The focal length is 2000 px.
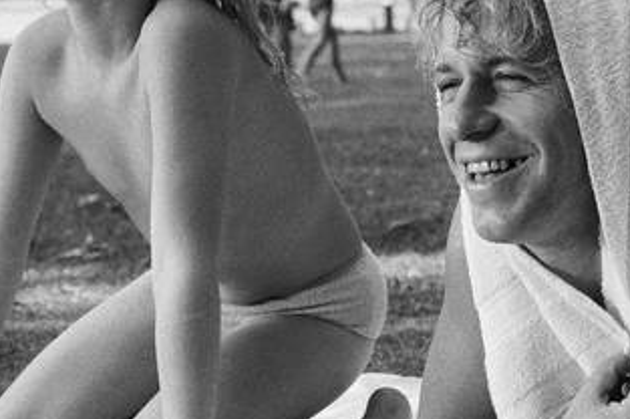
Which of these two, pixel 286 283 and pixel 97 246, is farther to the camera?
pixel 97 246

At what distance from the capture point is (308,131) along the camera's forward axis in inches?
185

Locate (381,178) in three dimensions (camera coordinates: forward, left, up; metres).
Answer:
(11.05, -0.37, 0.17)

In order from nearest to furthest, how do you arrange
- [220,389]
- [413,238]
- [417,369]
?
[220,389], [417,369], [413,238]

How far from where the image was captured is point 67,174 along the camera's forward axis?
1194 centimetres

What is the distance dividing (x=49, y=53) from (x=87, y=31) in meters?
0.15

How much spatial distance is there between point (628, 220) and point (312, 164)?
1.39 m

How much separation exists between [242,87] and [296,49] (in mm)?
22899

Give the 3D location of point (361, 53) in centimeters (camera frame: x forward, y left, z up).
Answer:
(2686, -62, 209)

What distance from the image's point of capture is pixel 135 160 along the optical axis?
4505mm

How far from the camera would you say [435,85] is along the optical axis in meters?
3.55

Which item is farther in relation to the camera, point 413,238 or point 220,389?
point 413,238

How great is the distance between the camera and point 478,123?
3443mm

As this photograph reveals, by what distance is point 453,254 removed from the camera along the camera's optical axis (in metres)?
3.91

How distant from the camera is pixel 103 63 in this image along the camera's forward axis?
450cm

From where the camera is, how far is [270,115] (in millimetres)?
4555

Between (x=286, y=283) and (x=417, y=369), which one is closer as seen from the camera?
(x=286, y=283)

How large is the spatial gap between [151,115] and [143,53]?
0.14 meters

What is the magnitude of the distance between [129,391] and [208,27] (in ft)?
2.95

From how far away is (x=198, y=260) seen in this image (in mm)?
4101

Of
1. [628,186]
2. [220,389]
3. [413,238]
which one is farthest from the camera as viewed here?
[413,238]

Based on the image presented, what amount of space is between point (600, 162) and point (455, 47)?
1.08 ft

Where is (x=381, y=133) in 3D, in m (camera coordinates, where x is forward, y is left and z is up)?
(13.71, -0.45, 0.52)
